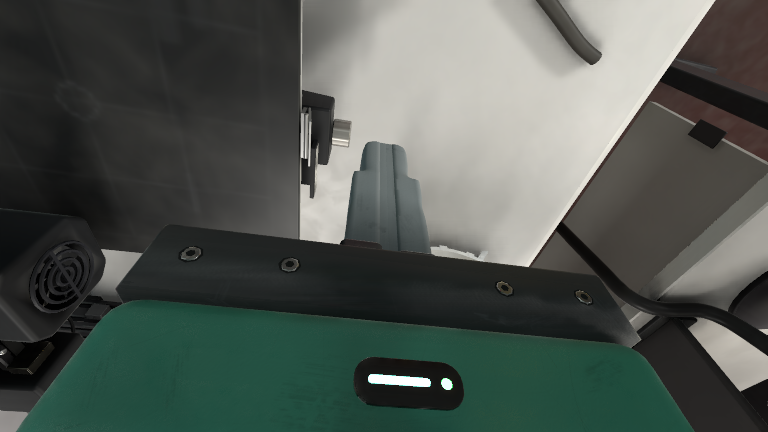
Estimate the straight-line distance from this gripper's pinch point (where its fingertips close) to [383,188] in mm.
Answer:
41

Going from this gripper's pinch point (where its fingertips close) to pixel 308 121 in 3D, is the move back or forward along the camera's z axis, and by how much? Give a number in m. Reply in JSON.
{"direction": "forward", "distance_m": 0.021}

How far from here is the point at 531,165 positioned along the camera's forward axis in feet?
1.078

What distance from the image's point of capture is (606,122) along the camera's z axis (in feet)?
0.987

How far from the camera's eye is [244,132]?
0.187 m

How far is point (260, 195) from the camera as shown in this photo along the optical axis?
214 mm

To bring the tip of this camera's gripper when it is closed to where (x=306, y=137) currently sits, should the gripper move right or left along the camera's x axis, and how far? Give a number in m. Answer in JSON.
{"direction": "left", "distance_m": 0.044}

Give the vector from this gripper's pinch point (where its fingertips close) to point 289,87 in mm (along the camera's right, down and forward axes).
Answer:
(-49, -40, 9)

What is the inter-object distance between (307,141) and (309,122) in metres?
0.018

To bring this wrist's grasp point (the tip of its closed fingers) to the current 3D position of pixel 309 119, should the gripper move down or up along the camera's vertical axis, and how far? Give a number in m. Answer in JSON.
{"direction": "up", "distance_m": 0.025}

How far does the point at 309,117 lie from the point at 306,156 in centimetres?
2.6

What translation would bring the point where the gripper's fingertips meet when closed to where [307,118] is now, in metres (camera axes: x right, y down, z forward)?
(-0.042, -0.027, 0.019)

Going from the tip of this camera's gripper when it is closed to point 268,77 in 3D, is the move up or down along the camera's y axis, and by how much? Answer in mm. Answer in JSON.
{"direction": "up", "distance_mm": 44}

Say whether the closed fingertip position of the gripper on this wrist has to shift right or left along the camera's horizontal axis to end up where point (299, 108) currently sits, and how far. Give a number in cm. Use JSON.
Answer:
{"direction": "left", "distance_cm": 4.6}

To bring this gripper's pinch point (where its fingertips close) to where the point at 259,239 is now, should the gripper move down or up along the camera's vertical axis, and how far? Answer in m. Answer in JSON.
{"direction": "down", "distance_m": 0.033}

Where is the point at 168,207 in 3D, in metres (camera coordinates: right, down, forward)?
(-0.146, -0.006, 0.220)

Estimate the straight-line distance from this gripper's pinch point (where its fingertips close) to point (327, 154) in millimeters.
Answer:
88

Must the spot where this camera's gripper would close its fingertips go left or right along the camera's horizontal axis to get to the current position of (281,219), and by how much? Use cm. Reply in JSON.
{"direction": "left", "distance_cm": 7.1}

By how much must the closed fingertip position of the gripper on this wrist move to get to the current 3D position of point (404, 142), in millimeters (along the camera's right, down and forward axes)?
(20, -43, 149)
